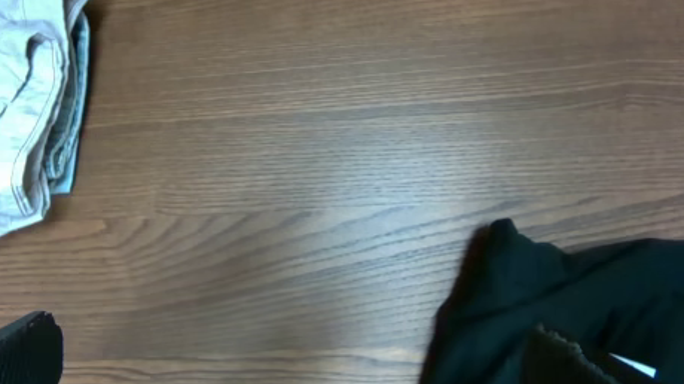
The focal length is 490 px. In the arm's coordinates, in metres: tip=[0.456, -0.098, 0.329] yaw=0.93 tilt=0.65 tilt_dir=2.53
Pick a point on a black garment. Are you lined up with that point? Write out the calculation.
Black garment: pixel (617, 293)
Spot straight below the gripper: (300, 282)
Offset right in the picture ≈ 0.257 m
Offset up in the picture ≈ -0.005 m
Picture right, in the arm's axes = (cos(yaw), sin(yaw)) = (cos(0.93), sin(0.93)) = (0.598, 0.802)
Picture up, in the arm's axes = (-sin(yaw), cos(yaw)) = (-0.802, 0.598)
Move = offset right × picture right + offset up × picture up = 0.257 × (0.598, 0.802) + (-0.005) × (-0.802, 0.598) = (0.158, 0.203) m
Goal = tip + move = (0.456, -0.098) + (0.158, 0.203) = (0.614, 0.105) m
Length of the move = √(0.158² + 0.203²) = 0.257 m
Lined up (within 0.02 m)? 0.257 ≥ 0.02, so no
